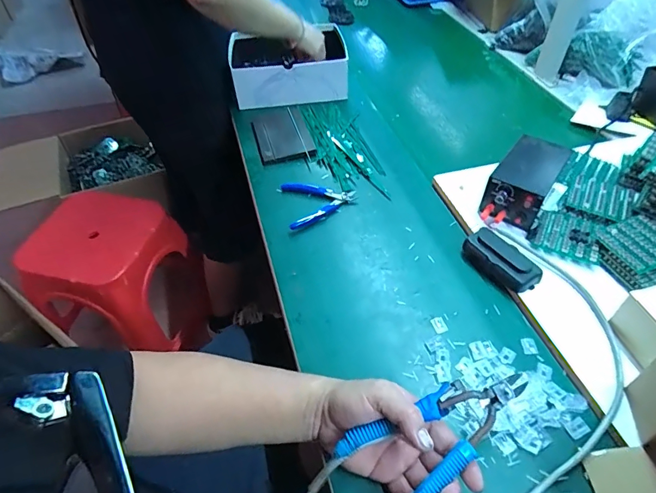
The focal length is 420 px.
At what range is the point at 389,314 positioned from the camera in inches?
22.09

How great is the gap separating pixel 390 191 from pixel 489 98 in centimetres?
59.5

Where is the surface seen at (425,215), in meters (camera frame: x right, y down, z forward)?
(0.155, -0.049, 0.674)

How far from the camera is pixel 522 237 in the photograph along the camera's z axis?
625mm

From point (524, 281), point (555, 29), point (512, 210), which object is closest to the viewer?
point (524, 281)

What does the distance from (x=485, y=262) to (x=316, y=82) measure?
0.544m

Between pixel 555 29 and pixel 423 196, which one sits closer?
pixel 423 196

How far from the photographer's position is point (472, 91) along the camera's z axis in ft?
3.815

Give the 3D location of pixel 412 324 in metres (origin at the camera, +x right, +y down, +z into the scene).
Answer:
(0.110, 0.101, 0.551)

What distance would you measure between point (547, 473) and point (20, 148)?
156.4cm

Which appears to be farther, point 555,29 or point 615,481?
point 555,29

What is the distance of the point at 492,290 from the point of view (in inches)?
22.74

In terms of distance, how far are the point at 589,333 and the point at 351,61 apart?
2.466 feet

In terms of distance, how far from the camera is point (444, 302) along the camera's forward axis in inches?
22.30

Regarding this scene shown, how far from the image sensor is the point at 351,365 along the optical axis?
523 mm

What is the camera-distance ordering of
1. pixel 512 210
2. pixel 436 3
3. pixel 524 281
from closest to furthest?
1. pixel 524 281
2. pixel 512 210
3. pixel 436 3

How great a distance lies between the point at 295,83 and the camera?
0.894m

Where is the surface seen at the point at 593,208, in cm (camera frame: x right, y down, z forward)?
(40.0, -5.7, 63.7)

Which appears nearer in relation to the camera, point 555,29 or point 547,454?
point 547,454

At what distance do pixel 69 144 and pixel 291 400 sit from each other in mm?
1447

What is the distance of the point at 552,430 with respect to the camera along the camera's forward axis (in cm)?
45.0

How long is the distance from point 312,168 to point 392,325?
34.9 cm

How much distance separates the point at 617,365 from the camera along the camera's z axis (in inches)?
19.05
